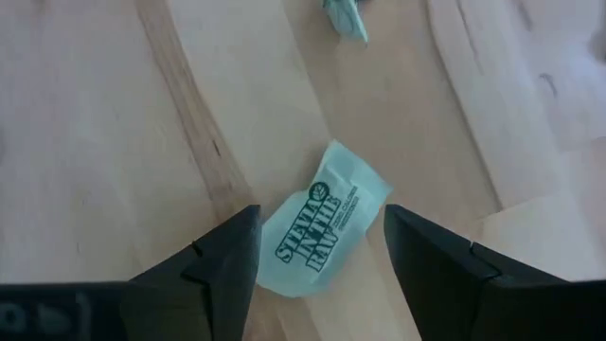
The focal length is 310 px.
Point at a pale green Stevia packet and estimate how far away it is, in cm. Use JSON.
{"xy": [314, 230], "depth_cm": 11.9}
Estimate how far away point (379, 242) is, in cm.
12.3
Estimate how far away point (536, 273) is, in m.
0.06
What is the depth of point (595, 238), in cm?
12.5
